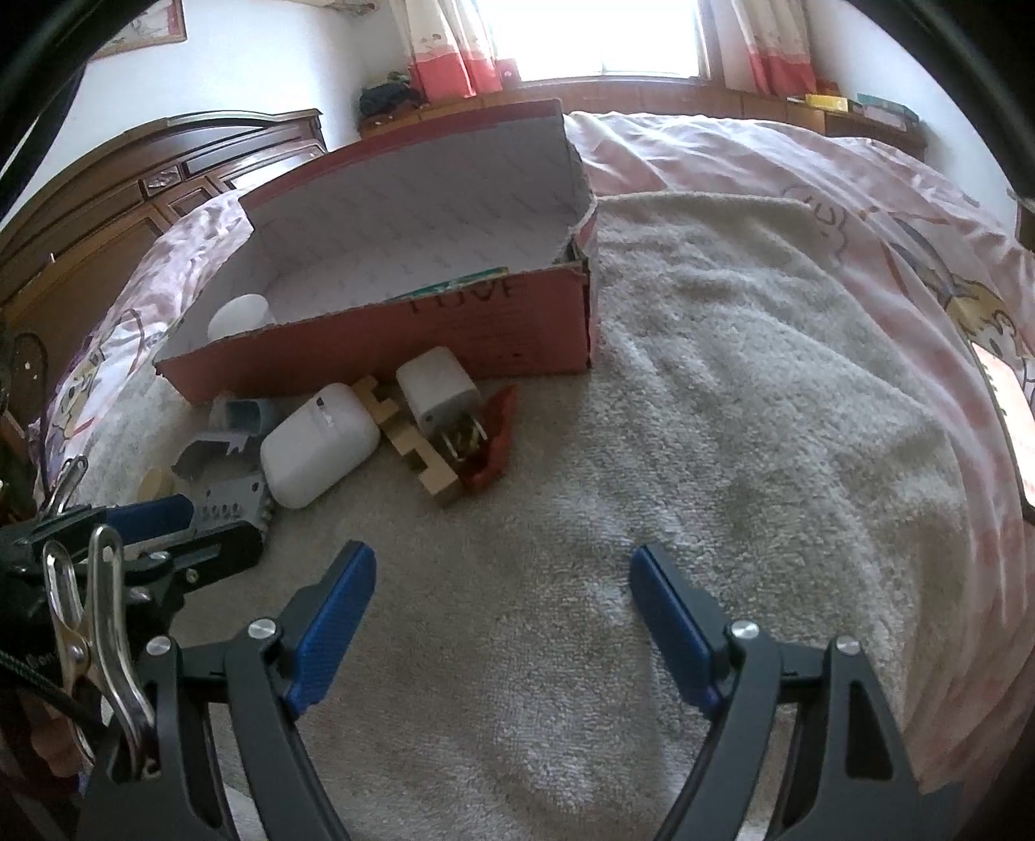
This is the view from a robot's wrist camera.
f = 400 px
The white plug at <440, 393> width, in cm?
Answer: approx. 2.4 cm
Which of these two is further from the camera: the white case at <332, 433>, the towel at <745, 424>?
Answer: the white case
